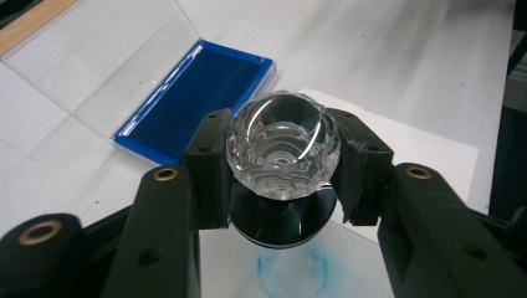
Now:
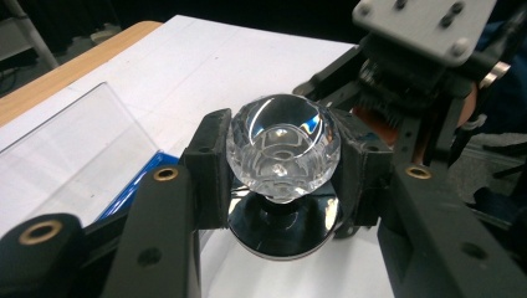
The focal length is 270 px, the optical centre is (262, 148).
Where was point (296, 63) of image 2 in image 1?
out of view
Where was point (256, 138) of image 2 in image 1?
moved
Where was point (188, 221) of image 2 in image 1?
on the gripper
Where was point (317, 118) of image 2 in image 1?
moved
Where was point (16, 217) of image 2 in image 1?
[78, 98]
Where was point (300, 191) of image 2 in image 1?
moved
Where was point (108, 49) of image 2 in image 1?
out of view
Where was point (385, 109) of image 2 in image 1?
out of view
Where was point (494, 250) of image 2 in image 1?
on the gripper
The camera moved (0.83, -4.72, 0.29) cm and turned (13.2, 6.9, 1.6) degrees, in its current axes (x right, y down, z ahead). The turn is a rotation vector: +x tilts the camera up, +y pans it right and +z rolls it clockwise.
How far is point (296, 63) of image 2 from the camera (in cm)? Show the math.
Match in image 1: out of view, so can't triangulate
Depth ≈ 42.8 cm
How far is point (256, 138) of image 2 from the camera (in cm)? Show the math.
Match in image 1: it moved, so can't triangulate
Depth ≈ 9.9 cm
